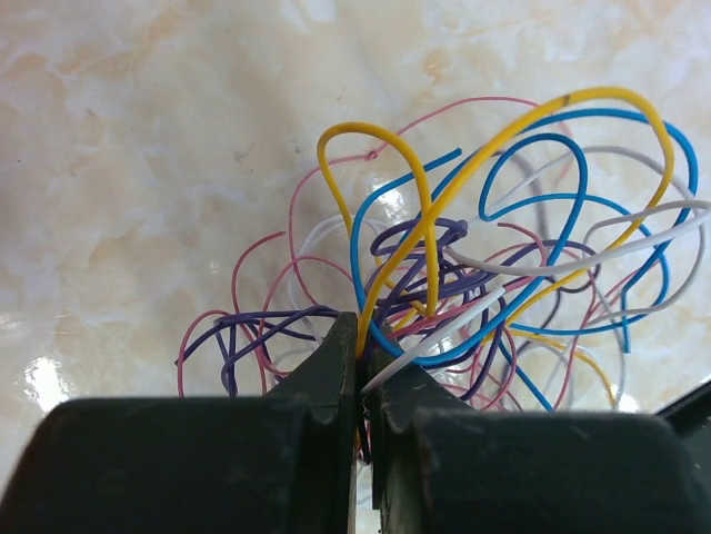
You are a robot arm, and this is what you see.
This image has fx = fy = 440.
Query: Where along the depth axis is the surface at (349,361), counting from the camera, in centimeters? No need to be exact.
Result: 10 centimeters or so.
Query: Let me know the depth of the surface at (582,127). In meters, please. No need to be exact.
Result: Depth: 0.21 meters.
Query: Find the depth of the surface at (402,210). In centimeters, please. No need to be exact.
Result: It's roughly 19 centimeters from the lens.
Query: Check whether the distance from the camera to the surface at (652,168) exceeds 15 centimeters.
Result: yes
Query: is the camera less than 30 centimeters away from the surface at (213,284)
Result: yes
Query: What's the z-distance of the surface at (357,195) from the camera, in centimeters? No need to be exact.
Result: 19 centimeters, roughly.
